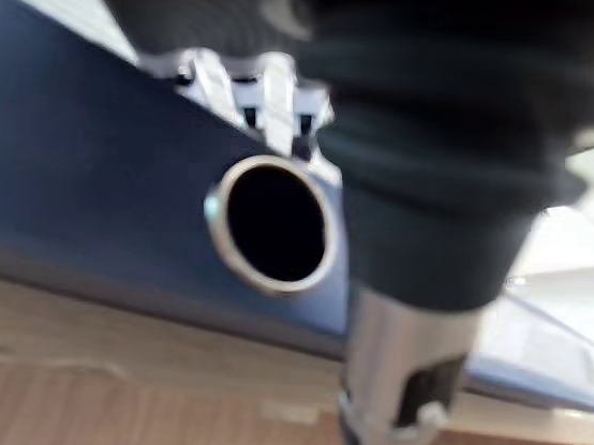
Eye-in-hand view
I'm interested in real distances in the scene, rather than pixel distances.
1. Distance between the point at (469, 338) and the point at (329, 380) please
The point at (469, 338) and the point at (329, 380) sit about 2.8 inches from each other.
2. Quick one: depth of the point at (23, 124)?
The distance between the lens and the point at (23, 124) is 2.6 inches.
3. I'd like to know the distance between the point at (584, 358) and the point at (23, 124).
In the real scene, the point at (584, 358) and the point at (23, 124) are separated by 9.2 inches, point to point.
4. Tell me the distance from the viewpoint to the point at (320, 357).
The estimated depth of the point at (320, 357) from the camera is 4.7 inches.
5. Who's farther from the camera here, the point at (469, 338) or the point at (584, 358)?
Given the point at (469, 338) and the point at (584, 358), the farther one from the lens is the point at (584, 358).
